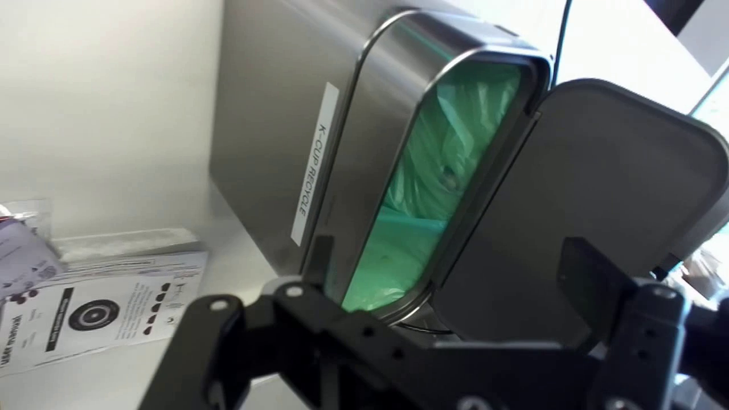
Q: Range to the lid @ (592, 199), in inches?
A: 10.5 inches
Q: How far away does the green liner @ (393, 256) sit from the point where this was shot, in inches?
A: 14.6 inches
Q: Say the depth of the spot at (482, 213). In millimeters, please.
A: 311 millimeters
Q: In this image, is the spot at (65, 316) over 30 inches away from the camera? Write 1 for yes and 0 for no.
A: 0
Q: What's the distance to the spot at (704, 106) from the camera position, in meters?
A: 1.445 meters
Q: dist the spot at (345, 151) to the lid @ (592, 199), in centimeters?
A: 16.1 centimeters
